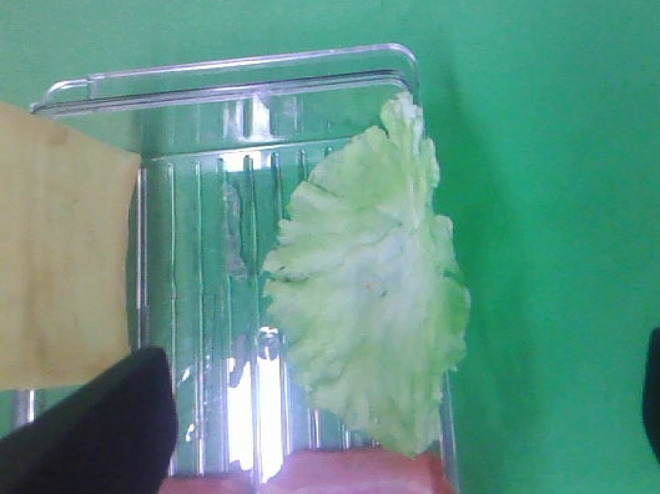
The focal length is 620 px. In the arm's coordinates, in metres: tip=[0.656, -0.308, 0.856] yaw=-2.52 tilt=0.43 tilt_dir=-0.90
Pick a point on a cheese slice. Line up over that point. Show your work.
Cheese slice: at (67, 185)
Where the gripper would land: (399, 329)
Offset right in the picture ≈ -0.115 m
Offset up in the picture ≈ 0.048 m
Picture right, in the arm's axes = (cos(yaw), sin(yaw)) = (cos(-2.52), sin(-2.52)) = (-0.813, -0.582)
Picture up, in the arm's axes = (-sin(yaw), cos(yaw)) = (0.582, -0.813)
Move = offset right × picture right + offset up × picture up = -0.115 × (-0.813, -0.582) + 0.048 × (0.582, -0.813) = (0.121, 0.028) m
Goal = tip + move = (0.656, -0.308) + (0.121, 0.028) = (0.777, -0.280) m
Distance to move = √(0.121² + 0.028²) = 0.124 m
Lined up to begin with (within 0.02 m)? 0.124 ≥ 0.02, so no
